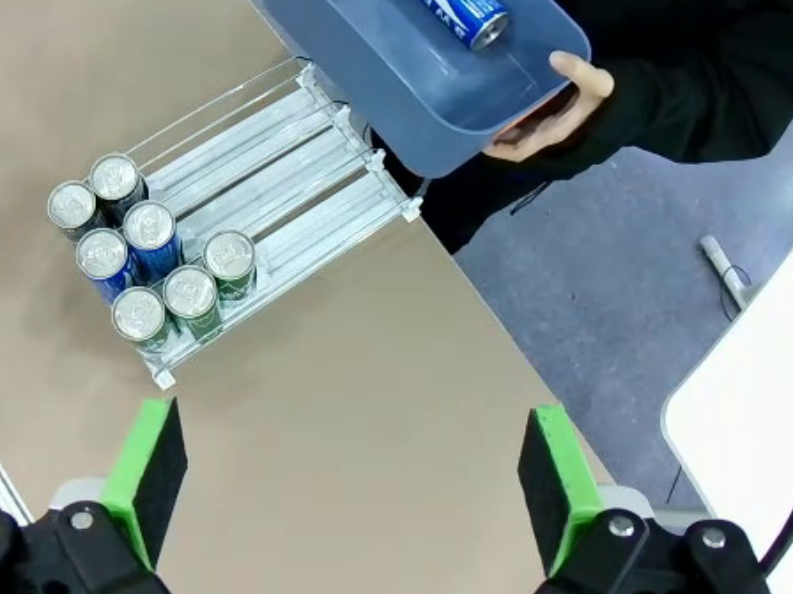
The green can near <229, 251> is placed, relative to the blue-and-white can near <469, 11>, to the left in this shot.
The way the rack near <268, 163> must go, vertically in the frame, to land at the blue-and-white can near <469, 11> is up.
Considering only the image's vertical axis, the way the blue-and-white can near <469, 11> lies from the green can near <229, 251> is up.
